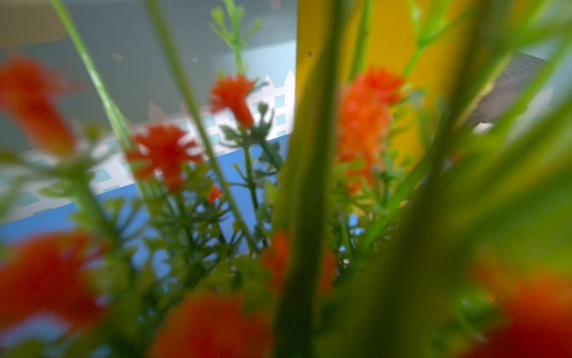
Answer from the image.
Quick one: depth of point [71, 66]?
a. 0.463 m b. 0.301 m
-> b.
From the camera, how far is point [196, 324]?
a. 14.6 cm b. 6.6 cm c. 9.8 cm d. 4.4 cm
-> b.
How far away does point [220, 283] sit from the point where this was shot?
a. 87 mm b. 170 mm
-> a.
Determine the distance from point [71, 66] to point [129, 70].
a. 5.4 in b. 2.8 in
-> b.
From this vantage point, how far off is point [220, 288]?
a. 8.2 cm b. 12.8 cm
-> a.
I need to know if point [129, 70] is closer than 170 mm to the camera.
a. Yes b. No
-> b.
